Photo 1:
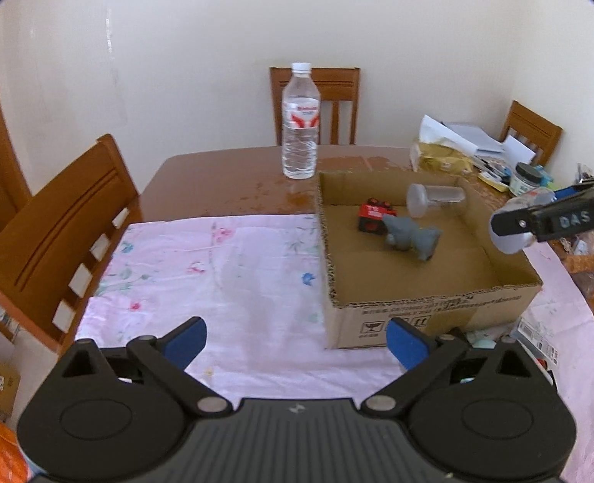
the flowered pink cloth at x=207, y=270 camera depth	0.356 m
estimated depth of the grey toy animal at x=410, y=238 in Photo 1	0.328 m
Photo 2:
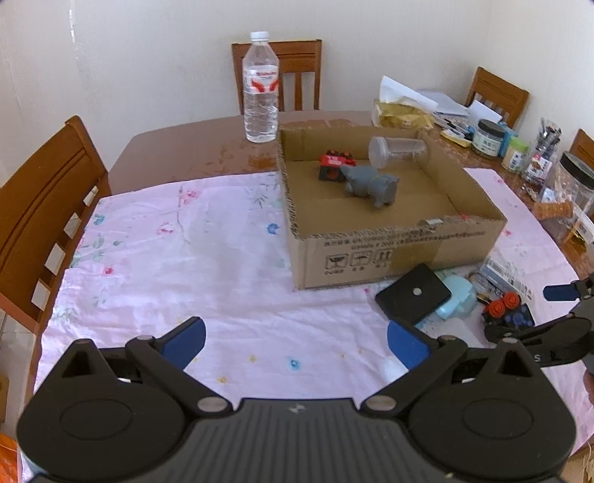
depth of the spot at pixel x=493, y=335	0.222 m
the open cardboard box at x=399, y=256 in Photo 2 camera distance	0.274 m
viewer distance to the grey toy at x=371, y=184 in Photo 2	0.343 m
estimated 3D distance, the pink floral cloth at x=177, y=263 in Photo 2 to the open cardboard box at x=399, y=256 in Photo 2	0.245 m
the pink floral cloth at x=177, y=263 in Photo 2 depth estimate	0.312 m
